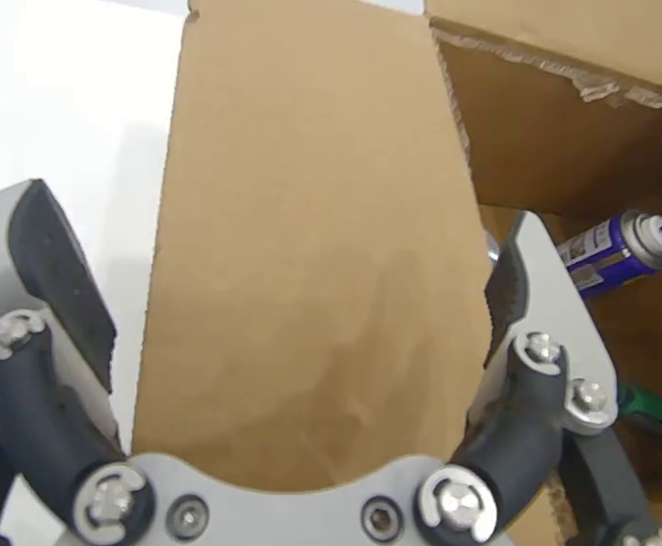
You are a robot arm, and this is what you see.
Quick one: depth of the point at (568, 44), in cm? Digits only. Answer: 25.9
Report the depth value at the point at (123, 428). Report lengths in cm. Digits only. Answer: 25.1
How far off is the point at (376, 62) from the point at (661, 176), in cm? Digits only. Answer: 30.5
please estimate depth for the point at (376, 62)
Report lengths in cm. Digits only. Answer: 20.0
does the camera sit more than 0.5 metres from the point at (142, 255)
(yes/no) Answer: No
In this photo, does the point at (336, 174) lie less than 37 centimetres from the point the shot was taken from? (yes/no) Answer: Yes
